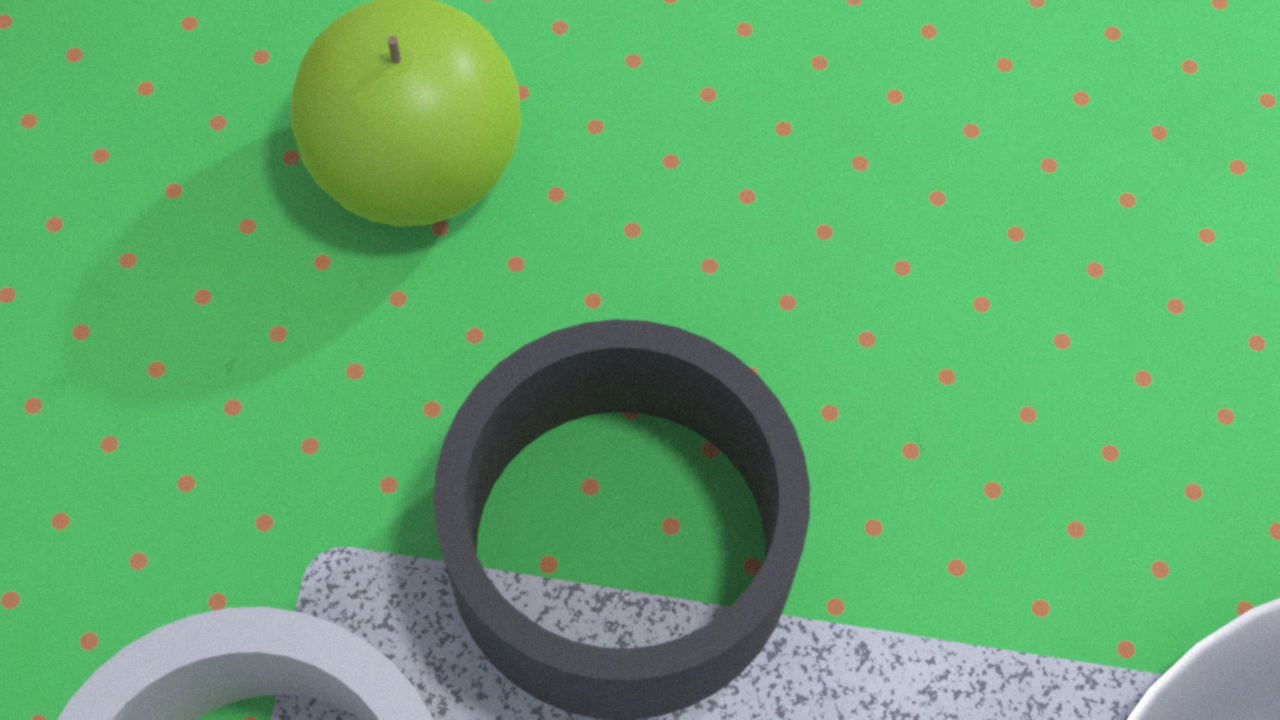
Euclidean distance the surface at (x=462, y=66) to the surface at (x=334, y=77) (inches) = 1.3
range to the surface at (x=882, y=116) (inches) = 23.2
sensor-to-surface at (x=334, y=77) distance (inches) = 20.9
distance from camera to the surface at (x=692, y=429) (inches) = 21.8
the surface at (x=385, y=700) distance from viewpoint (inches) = 18.9
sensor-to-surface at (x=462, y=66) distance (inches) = 21.0
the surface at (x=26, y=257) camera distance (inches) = 22.5
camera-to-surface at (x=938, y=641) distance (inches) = 21.1
